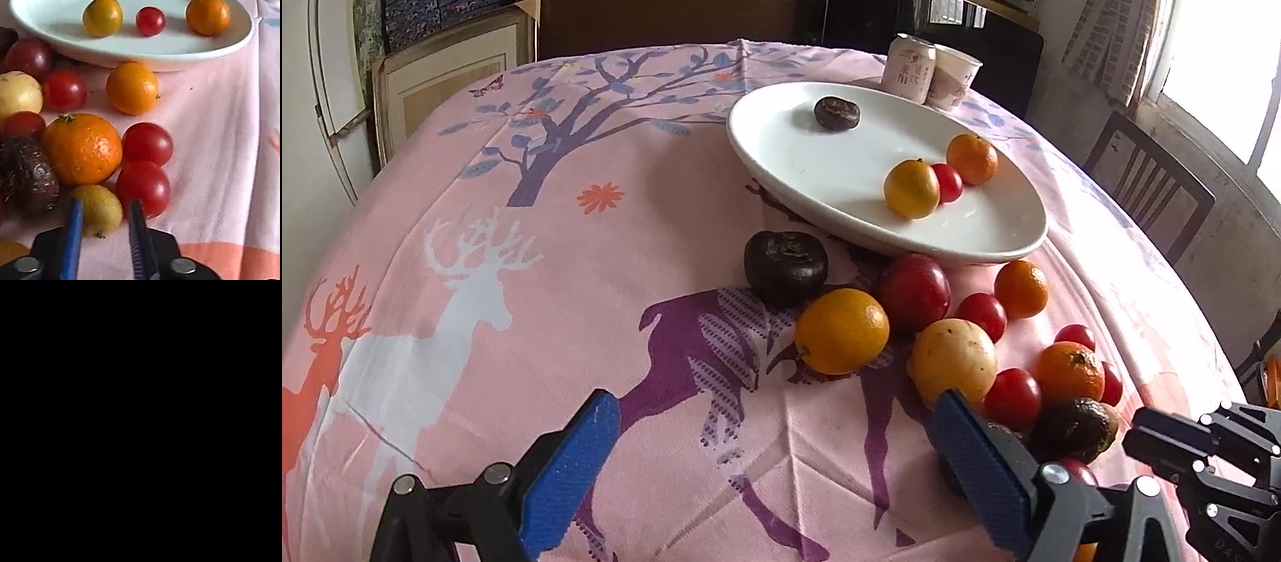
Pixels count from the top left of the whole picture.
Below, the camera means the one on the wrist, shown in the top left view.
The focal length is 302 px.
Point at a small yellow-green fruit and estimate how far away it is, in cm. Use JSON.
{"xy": [102, 210], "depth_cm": 14.1}
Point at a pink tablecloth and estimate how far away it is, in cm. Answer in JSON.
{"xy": [275, 117], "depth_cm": 21.4}
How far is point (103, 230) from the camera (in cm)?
14.3
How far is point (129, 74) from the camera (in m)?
0.201
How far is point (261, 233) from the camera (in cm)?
15.0
